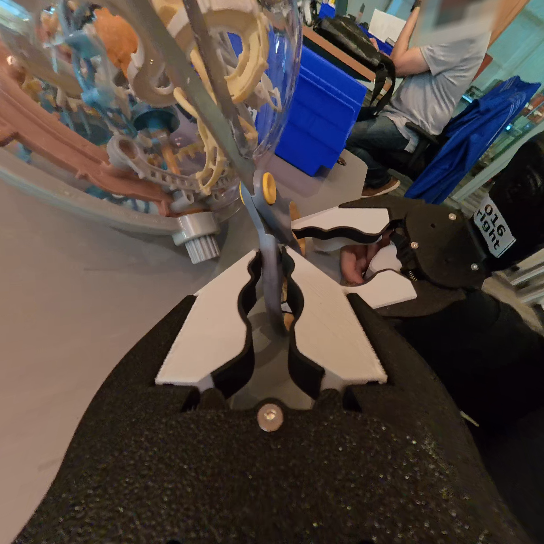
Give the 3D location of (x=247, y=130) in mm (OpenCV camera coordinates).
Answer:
(-11, -67, 108)

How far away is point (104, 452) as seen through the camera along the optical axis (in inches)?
1.94

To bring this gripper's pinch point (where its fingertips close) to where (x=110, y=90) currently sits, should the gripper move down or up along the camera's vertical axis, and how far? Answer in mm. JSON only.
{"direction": "up", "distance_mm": 50}

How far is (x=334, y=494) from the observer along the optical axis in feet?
0.135

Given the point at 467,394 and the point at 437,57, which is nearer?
the point at 467,394

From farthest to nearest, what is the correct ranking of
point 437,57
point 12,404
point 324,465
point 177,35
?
point 437,57, point 12,404, point 177,35, point 324,465

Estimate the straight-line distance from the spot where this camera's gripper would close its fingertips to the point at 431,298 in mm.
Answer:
120

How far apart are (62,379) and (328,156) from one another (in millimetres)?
357

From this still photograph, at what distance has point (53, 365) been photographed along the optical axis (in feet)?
0.400

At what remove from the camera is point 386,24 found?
1790 mm

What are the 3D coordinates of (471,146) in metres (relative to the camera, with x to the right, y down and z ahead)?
(1.148, -0.725, 1.317)

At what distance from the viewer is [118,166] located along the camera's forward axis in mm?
100

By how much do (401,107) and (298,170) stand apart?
1599mm

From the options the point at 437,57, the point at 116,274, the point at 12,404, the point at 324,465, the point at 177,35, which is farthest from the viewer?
the point at 437,57

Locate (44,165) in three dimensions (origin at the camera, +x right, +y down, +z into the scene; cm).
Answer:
(-9.9, -4.6, 10.0)

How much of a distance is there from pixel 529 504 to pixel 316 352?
0.761 ft

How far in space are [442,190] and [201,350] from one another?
6.506 feet

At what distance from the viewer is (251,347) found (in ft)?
0.243

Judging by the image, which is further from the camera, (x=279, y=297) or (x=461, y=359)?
(x=461, y=359)

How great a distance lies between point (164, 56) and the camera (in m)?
0.076

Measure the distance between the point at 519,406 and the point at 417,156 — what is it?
1.695 metres

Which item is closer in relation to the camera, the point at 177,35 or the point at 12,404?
the point at 177,35

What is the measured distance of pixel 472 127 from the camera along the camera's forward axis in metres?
1.331

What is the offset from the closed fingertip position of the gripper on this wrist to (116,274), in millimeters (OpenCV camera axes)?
(-110, 16, 9)

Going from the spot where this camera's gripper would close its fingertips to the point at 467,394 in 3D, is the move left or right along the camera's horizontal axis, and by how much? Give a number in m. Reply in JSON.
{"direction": "right", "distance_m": 0.224}

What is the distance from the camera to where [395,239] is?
189 millimetres

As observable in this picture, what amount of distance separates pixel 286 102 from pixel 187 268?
13.4cm
